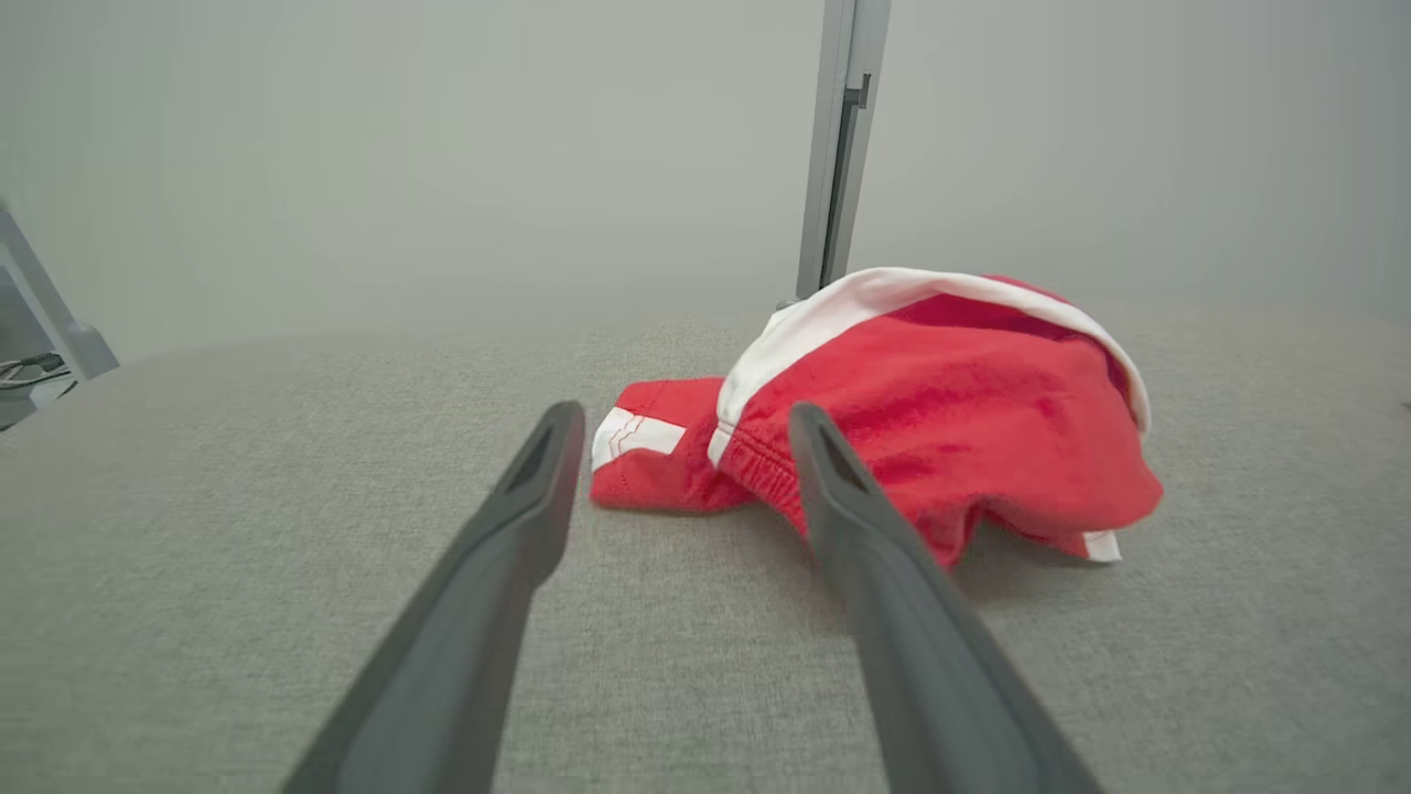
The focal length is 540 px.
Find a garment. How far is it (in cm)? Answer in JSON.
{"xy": [977, 387], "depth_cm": 18.0}
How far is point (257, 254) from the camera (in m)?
0.650
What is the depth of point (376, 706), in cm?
5.4
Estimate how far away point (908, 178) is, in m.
0.645
